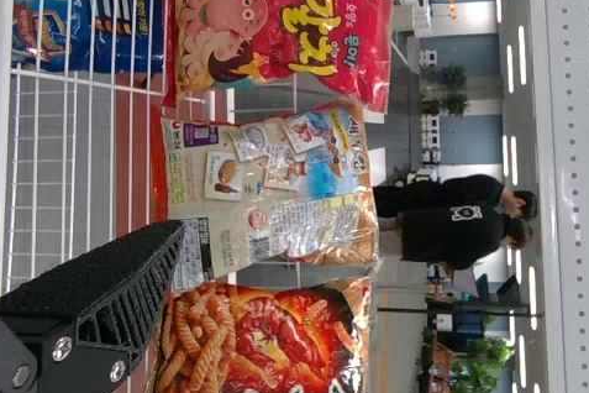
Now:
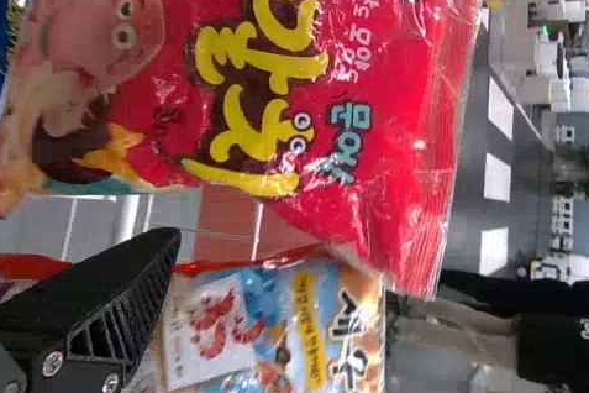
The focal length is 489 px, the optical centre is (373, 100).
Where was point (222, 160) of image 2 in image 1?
[305, 62]
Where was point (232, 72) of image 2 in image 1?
[301, 26]
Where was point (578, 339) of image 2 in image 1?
[450, 221]
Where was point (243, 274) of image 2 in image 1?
[308, 115]
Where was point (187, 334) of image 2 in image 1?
[296, 135]
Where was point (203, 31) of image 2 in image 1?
[284, 10]
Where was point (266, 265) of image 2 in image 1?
[315, 110]
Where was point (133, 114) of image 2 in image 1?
[262, 47]
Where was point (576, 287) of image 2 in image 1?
[446, 184]
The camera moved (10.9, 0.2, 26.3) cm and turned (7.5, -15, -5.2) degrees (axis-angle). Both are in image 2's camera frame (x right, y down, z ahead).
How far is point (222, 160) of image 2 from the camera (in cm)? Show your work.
Same point in image 1: (305, 62)
Lens distortion: small
Without the rotation = (305, 62) rotated by (-7.5, 15, 5.2) degrees = (435, 126)
Disparity in x = 435 − 222 = 213 px
Pixels from centre = 435 − 373 = 62 px
Depth = (focal length × move right − pixels from centre × move ahead) ÷ disparity = (489 × 10.9 − 62 × 26.3) ÷ 213 = (5330.1 − 1630.6) ÷ 213 = 3699.5 ÷ 213 = 17.4 cm
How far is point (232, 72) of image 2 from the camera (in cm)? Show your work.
Same point in image 1: (301, 26)
Lens distortion: small
Without the rotation = (301, 26) rotated by (-7.5, 15, 5.2) degrees = (434, 91)
Disparity in x = 434 − 232 = 202 px
Pixels from centre = 434 − 373 = 61 px
Depth = (focal length × move right − pixels from centre × move ahead) ÷ disparity = (489 × 10.9 − 61 × 26.3) ÷ 202 = (5330.1 − 1604.3) ÷ 202 = 3725.8 ÷ 202 = 18.4 cm
